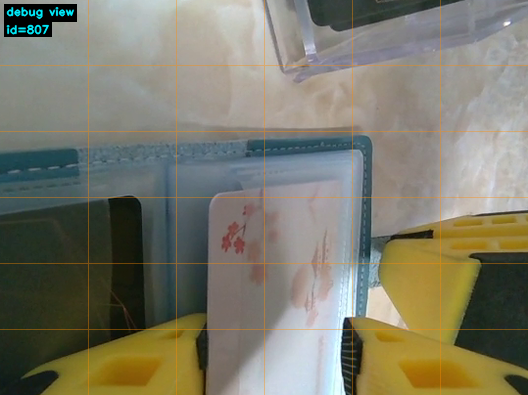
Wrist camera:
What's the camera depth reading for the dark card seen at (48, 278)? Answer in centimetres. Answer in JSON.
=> {"estimate_cm": 7.3}
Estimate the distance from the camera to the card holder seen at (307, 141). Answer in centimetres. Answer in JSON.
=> {"estimate_cm": 12.2}
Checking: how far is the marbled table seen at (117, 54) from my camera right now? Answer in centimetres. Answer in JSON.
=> {"estimate_cm": 7.8}
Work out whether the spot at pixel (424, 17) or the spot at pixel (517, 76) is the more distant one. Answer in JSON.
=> {"estimate": "spot at pixel (517, 76)"}
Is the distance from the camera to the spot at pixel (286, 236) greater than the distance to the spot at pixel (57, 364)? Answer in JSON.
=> {"estimate": true}
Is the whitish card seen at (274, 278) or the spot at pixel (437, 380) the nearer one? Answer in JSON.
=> {"estimate": "spot at pixel (437, 380)"}
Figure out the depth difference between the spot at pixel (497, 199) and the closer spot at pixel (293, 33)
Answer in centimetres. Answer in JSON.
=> {"estimate_cm": 16.5}
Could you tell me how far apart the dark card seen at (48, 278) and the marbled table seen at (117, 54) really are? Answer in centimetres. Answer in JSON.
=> {"estimate_cm": 4.6}
